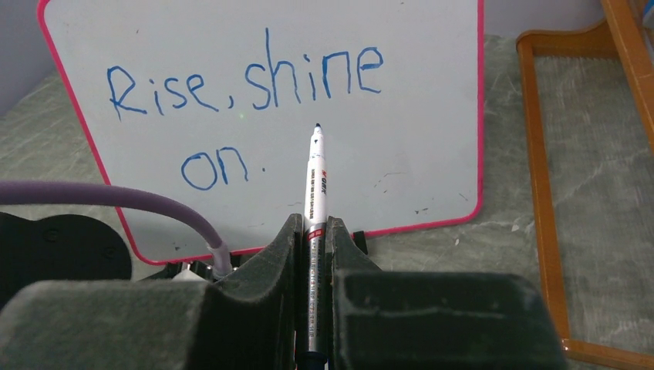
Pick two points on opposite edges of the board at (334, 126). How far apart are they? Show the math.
True span ≈ 42.0 cm
Edge pixels: (82, 126), (482, 126)
Apparent span = 482 - 82 = 400 px
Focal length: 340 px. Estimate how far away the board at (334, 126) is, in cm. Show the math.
Distance = focal length · true span / apparent span = 340 · 42.0 / 400 = 35.7 cm
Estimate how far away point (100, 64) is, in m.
0.325
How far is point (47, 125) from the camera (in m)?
0.605
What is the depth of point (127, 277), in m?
0.179
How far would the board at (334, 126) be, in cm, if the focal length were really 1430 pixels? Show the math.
Distance = focal length · true span / apparent span = 1430 · 42.0 / 400 = 150.2 cm
